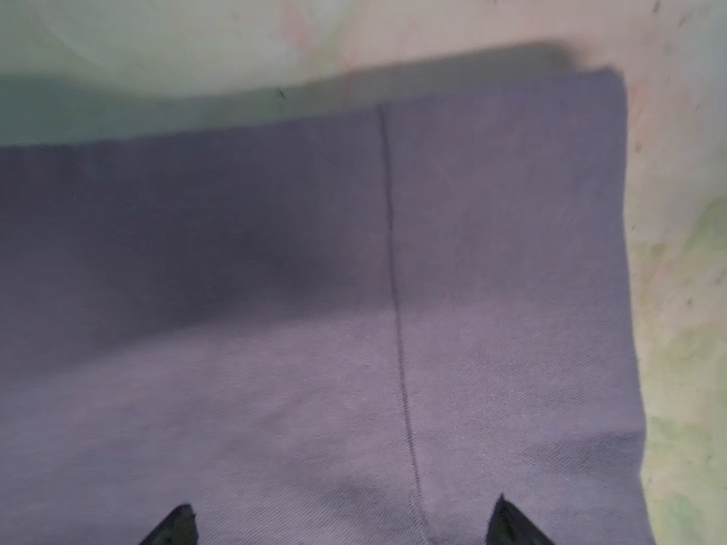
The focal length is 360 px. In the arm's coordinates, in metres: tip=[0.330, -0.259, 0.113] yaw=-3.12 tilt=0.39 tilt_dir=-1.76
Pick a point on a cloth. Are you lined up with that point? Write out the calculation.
Cloth: pixel (370, 403)
Spot straight below the gripper: (332, 405)
Gap right in the image ~ 0.017 m
Gap up in the image ~ 0.001 m
Image right, in the arm's axes = (cos(yaw), sin(yaw)) = (cos(-3.12), sin(-3.12)) = (-1.000, -0.022)
Image up, in the arm's axes = (-sin(yaw), cos(yaw)) = (0.022, -1.000)
Move = gap right * image right + gap up * image up = 0.017 * (-1.000, -0.022) + 0.001 * (0.022, -1.000) = (-0.017, -0.001) m
Target = tip + move = (0.330, -0.259) + (-0.017, -0.001) = (0.313, -0.260) m
Distance to move = sqrt((-0.017)**2 + (-0.001)**2) = 0.017 m
Lined up (within 0.02 m)? 0.017 < 0.02, so yes
